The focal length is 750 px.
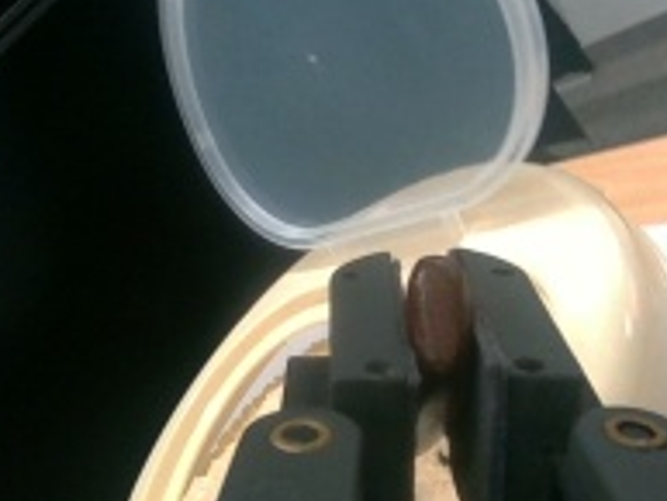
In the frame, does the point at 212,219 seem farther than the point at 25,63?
Yes

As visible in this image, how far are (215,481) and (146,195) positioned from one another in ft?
3.721

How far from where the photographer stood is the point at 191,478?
0.265m

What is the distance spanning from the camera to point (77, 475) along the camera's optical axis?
4.050 feet

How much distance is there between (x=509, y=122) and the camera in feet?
0.642

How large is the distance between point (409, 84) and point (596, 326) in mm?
91

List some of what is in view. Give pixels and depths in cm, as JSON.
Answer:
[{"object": "lid", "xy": [350, 50], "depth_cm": 23.0}]

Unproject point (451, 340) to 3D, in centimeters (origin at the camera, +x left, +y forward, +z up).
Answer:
(-1.4, 9.1, -1.1)

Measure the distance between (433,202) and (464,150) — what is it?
24mm

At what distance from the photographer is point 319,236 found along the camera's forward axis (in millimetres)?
279

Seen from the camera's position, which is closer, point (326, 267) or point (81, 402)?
point (326, 267)

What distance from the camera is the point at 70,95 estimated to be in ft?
4.145

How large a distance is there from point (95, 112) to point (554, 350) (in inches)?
51.28

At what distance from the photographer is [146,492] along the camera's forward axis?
263 mm

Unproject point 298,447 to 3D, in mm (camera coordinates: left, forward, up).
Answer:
(3, 70, -18)

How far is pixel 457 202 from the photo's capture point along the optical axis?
226 mm

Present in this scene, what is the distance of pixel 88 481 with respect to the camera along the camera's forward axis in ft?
4.074

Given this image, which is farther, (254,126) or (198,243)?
(198,243)
